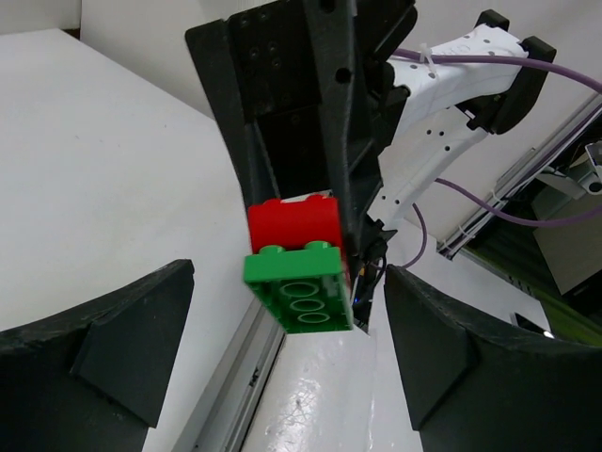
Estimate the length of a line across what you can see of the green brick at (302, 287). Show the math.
True size ≈ 3.0 cm
Edge pixels: (255, 292), (345, 284)
Size in pixels = √((345 − 255)² + (292 − 284)²) = 90 px
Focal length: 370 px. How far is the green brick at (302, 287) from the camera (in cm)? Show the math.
Depth = focal length × true size / size in pixels = 370 × 3.0 / 90 = 12.3 cm
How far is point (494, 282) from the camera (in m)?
0.94
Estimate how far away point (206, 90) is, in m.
0.18
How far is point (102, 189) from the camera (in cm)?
57.1
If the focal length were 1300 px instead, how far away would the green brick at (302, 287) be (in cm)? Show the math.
Depth = focal length × true size / size in pixels = 1300 × 3.0 / 90 = 43.3 cm
